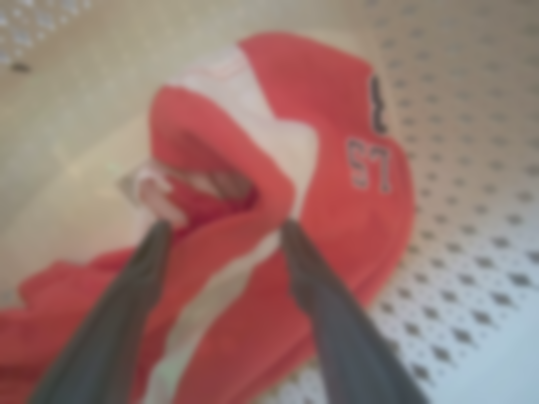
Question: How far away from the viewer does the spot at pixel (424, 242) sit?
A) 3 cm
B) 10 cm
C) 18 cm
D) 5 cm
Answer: C

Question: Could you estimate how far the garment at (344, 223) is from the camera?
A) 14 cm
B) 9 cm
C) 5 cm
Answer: A

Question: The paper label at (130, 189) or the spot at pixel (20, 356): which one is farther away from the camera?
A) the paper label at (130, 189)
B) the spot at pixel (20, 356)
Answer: A

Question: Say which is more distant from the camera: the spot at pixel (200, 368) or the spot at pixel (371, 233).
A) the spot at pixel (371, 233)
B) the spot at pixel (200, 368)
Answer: A

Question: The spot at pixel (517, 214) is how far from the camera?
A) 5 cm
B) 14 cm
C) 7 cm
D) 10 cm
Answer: B

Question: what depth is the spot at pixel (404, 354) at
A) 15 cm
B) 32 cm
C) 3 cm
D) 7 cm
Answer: A

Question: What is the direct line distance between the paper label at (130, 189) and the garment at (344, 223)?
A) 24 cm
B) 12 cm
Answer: B

